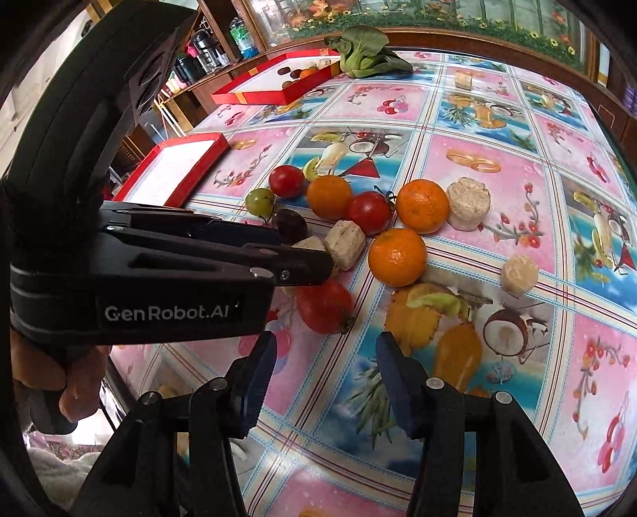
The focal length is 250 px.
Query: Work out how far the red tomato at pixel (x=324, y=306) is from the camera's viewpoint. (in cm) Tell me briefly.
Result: About 12.9 cm from the camera.
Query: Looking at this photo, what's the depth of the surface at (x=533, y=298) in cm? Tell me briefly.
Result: Approximately 11.7 cm.
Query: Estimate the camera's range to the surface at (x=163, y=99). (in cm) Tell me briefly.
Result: Estimated at 127.3 cm.
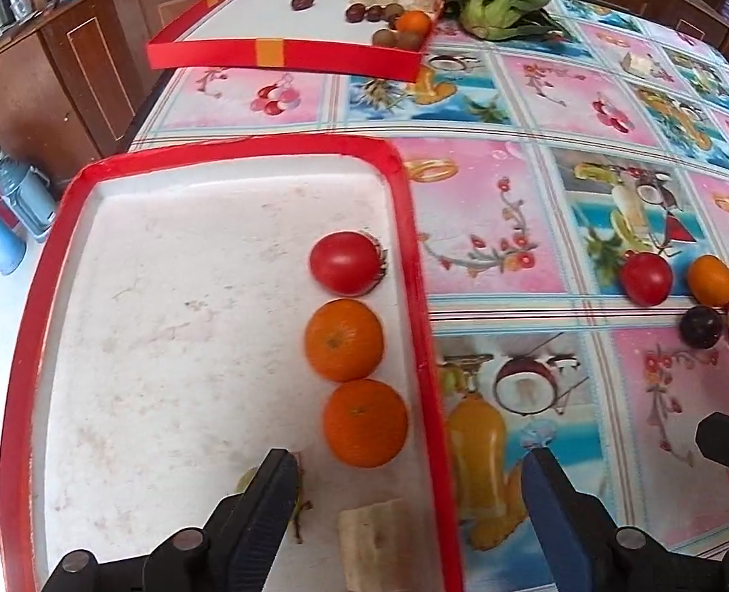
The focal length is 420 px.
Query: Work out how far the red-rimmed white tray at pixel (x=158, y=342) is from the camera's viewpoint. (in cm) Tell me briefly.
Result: About 19.2 cm from the camera.
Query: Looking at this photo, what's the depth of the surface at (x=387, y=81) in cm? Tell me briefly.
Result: Approximately 31.6 cm.
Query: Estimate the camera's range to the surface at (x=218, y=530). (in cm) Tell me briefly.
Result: Estimated at 7.6 cm.
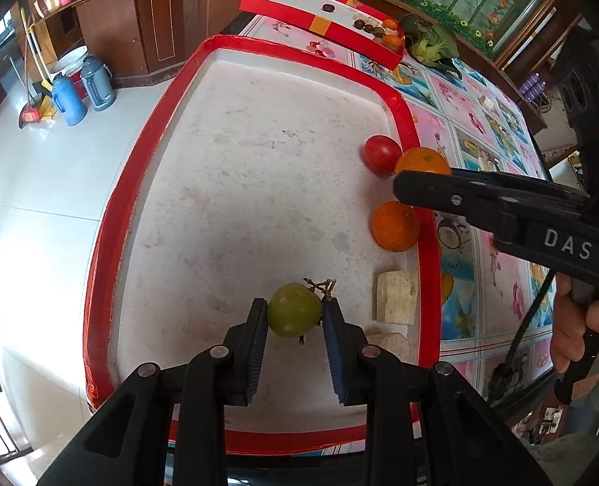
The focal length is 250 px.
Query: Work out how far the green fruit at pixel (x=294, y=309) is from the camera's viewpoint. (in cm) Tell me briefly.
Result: About 10.7 cm from the camera.
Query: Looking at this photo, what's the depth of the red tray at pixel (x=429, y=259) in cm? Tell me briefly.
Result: Approximately 15.9 cm.
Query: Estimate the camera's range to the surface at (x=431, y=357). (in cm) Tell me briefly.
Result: Estimated at 13.5 cm.
